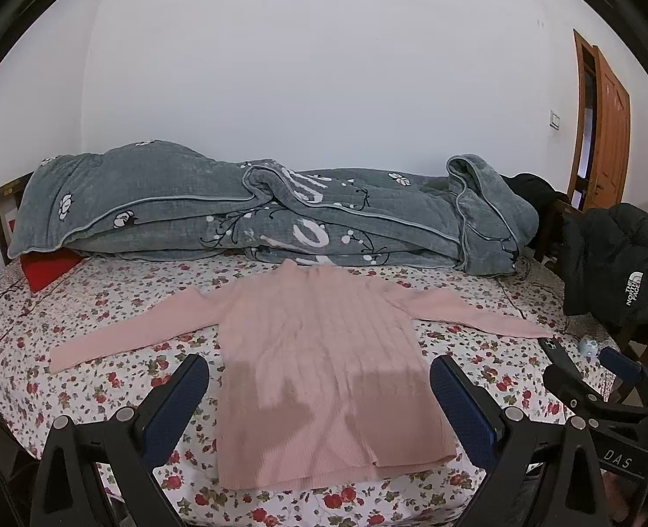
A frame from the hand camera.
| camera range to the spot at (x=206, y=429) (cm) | 28.1 |
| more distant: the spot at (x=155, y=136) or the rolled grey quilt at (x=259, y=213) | spot at (x=155, y=136) |
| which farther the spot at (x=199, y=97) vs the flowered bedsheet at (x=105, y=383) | spot at (x=199, y=97) |
